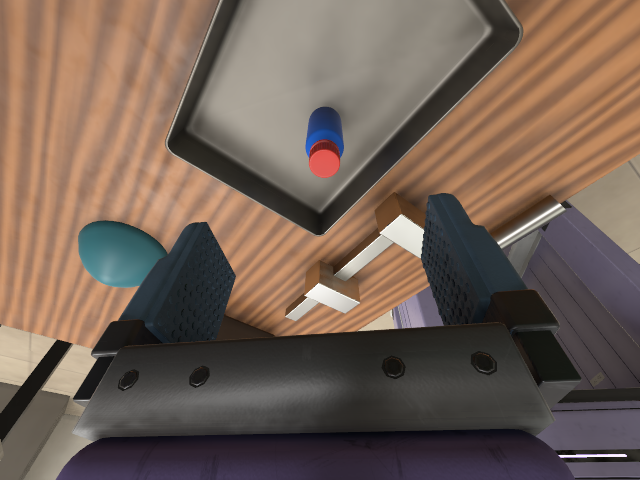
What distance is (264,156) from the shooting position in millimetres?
301

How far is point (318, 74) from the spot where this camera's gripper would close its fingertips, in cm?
18.7

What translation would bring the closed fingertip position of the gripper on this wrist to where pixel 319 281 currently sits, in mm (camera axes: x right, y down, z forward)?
(0, 56, 249)

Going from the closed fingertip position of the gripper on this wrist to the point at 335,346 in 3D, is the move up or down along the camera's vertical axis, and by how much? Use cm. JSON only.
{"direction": "down", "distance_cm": 2.4}

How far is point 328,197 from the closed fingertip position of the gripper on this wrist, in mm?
209

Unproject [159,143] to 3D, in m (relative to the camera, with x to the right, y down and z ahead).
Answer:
(-0.170, -0.102, 0.296)

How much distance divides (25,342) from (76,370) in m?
0.500

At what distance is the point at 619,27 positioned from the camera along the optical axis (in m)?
0.224

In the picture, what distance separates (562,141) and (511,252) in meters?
0.994

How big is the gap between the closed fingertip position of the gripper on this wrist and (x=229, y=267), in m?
0.049

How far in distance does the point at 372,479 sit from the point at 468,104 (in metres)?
0.306

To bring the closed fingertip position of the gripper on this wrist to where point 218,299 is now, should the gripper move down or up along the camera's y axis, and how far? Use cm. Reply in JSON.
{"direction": "down", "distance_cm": 2.7}

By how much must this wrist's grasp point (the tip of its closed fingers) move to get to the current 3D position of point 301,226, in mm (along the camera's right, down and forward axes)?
(-20, -15, 180)

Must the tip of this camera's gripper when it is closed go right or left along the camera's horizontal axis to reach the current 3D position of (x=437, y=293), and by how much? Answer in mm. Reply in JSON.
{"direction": "right", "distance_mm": 47}

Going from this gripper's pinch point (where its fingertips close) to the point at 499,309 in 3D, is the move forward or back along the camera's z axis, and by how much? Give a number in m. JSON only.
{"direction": "back", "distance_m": 0.061}

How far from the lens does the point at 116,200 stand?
0.346 metres

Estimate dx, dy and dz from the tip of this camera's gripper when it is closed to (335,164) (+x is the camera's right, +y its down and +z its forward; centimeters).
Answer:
(1.2, -5.7, 7.9)

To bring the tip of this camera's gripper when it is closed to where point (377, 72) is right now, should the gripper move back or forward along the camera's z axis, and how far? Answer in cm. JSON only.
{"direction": "forward", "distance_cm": 11.5}

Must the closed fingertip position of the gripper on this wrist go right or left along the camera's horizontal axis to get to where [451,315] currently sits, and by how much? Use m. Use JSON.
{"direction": "right", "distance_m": 0.046}

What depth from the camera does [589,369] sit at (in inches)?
34.33
